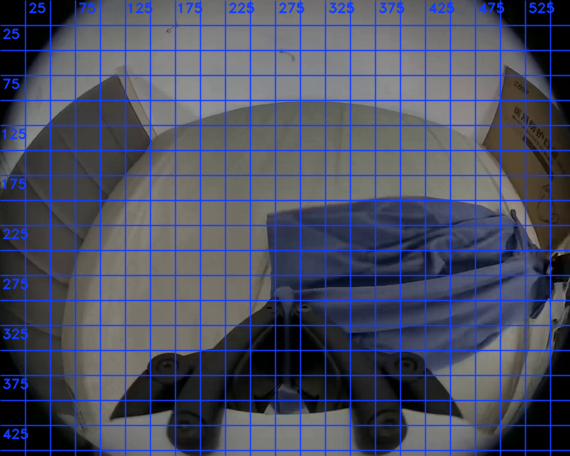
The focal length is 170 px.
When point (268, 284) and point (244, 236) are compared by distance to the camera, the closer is point (268, 284).
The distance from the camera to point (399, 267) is 142 mm.
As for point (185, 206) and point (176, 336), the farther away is point (185, 206).
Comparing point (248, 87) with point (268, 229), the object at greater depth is point (248, 87).
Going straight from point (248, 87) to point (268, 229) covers 519 mm.
